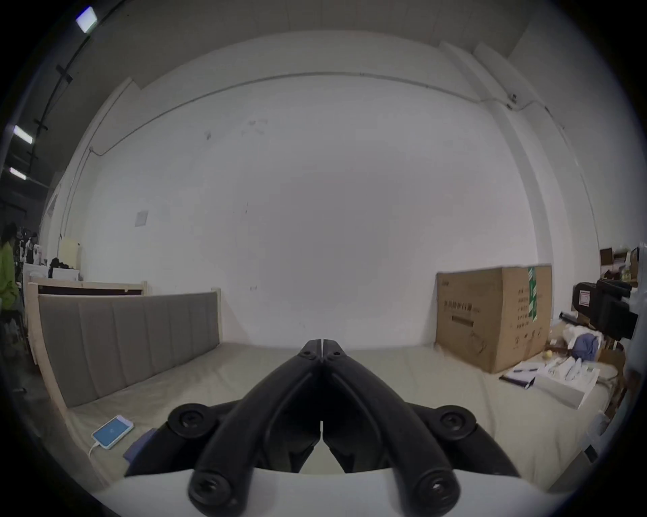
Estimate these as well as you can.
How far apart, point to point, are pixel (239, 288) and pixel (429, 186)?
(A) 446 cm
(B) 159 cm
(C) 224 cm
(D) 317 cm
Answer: B
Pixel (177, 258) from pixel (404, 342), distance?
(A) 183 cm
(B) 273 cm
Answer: A
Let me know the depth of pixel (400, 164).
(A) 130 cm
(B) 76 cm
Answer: A
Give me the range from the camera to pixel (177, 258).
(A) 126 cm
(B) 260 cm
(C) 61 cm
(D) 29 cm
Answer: A
